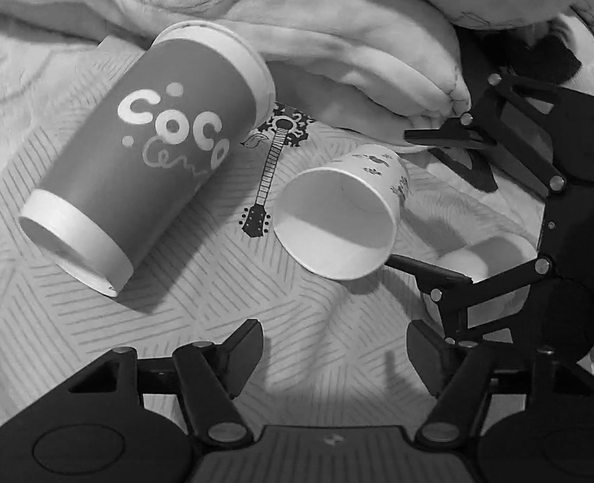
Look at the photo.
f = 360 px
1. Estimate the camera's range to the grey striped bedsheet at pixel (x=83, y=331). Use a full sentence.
The grey striped bedsheet at pixel (x=83, y=331) appears at a camera distance of 0.152 m.
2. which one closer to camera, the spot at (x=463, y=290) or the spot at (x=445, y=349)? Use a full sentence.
Between the spot at (x=463, y=290) and the spot at (x=445, y=349), the one more in the foreground is the spot at (x=445, y=349).
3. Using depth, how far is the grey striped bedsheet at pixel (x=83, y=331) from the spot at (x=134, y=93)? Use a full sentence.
A string stretched from the grey striped bedsheet at pixel (x=83, y=331) to the spot at (x=134, y=93) would measure 0.114 m.
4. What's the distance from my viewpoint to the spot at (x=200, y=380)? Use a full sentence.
The spot at (x=200, y=380) is at a depth of 0.083 m.
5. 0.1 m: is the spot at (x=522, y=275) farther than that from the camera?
Yes
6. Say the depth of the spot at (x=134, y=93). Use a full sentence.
In this image, the depth of the spot at (x=134, y=93) is roughly 0.145 m.
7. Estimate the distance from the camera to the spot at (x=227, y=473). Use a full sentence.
The spot at (x=227, y=473) has a depth from the camera of 0.050 m.
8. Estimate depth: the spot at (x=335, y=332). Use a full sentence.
The depth of the spot at (x=335, y=332) is 0.213 m.
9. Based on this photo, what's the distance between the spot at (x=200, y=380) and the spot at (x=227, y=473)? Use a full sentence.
The spot at (x=200, y=380) and the spot at (x=227, y=473) are 0.035 m apart.
